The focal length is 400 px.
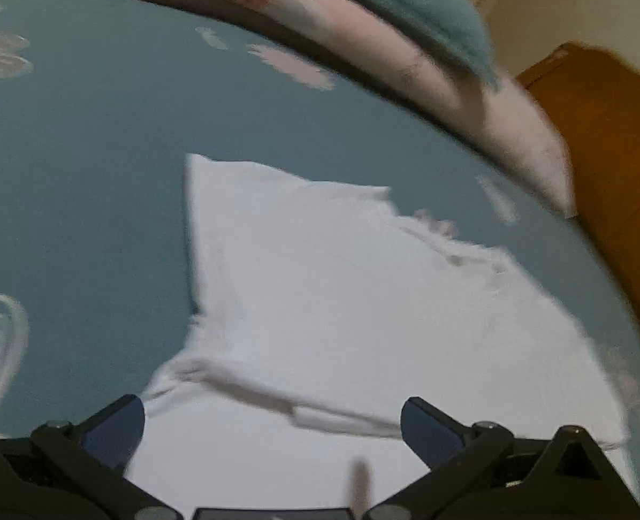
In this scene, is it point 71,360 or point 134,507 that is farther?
point 71,360

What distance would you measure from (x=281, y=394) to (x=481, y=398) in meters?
0.14

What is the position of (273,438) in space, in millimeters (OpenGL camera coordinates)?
(-18, -75, -156)

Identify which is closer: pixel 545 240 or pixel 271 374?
pixel 271 374

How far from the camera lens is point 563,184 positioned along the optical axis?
881 millimetres

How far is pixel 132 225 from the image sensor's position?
0.20 meters

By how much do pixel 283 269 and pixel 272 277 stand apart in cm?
1.2

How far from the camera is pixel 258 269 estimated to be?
21.2cm

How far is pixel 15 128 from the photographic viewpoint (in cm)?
20.5

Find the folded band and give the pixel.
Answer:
[330, 292]

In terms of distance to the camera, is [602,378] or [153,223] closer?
[153,223]

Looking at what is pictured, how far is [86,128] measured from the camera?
24.0cm

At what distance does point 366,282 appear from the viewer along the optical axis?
25.7 centimetres

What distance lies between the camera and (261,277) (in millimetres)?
210

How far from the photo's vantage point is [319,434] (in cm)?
16.9

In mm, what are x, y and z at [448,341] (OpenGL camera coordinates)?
(88, -53, -259)

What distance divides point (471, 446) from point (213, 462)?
98mm

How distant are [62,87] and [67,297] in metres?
0.23
